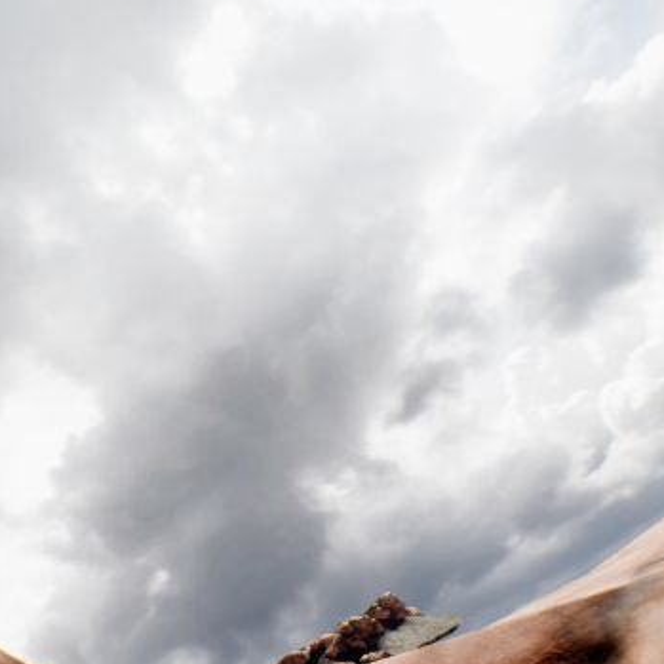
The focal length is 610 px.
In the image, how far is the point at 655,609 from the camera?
3005 mm

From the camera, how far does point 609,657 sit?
2.83 m

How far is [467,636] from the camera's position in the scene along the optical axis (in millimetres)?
3629

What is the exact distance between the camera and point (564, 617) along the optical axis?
3.32 meters

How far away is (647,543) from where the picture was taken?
5.77m
